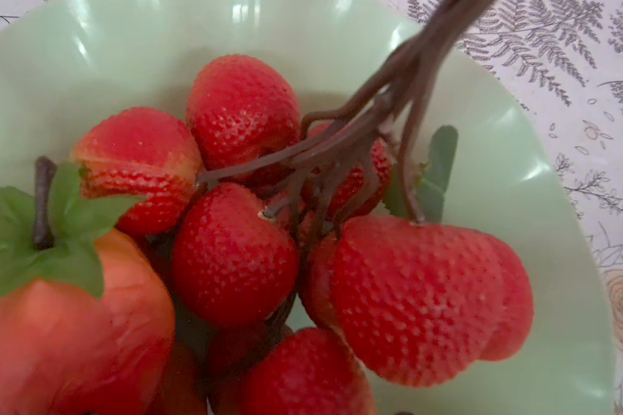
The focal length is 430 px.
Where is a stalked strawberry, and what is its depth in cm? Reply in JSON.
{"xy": [137, 154], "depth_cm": 11.4}
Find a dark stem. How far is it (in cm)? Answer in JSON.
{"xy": [44, 167], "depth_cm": 10.9}
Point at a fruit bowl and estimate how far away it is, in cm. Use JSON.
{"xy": [111, 49], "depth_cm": 15.9}
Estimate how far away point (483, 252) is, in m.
0.10
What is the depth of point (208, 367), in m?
0.13
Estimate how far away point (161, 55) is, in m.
0.17
